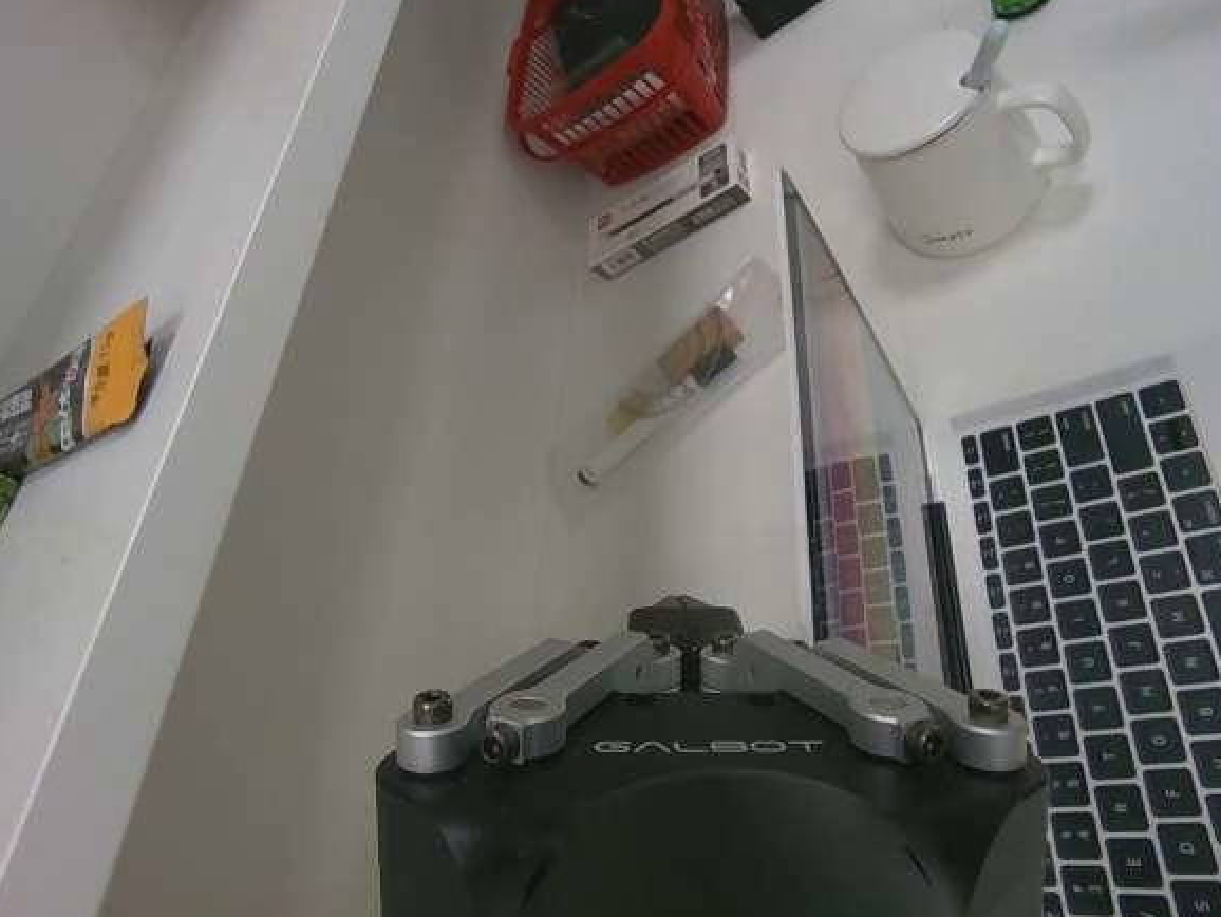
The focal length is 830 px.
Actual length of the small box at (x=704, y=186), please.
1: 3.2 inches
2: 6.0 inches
2
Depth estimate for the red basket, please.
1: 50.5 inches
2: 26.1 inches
2
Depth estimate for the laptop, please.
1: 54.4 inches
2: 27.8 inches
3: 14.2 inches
3
